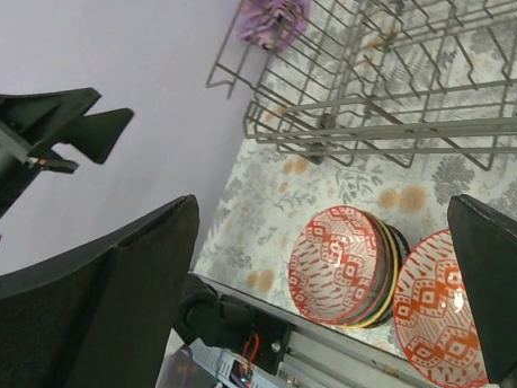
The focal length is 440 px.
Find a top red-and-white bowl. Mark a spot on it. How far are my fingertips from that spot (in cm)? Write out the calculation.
Where the fingertips would meet: pixel (324, 187), depth ≈ 14.9 cm
Top red-and-white bowl: pixel (333, 278), depth ≈ 49.2 cm
Ahead = object depth − fingertip depth = 49.2 − 14.9 = 34.3 cm
Right of the fingertips ≈ 1.0 cm
Down from the fingertips ≈ 14.5 cm
Straight-line distance = √(ahead² + right² + down²) = √(34.3² + 1.0² + 14.5²) = 37.3 cm
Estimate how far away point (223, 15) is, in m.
1.04
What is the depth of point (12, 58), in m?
0.77
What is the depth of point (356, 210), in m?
0.46
